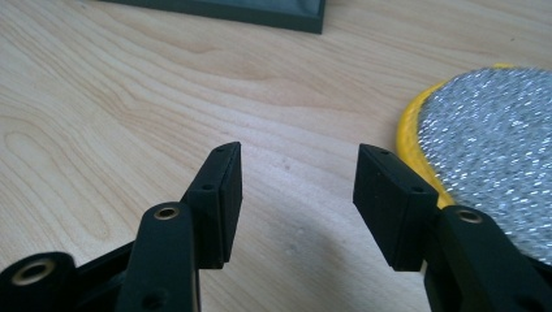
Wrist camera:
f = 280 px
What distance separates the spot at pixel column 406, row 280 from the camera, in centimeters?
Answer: 12 cm
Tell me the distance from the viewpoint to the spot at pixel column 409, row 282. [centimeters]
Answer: 12 cm
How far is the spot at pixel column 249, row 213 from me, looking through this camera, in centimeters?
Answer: 14 cm
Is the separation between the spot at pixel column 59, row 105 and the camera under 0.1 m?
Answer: nope
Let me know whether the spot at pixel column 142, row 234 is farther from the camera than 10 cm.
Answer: nope
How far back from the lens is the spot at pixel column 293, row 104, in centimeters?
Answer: 17 cm
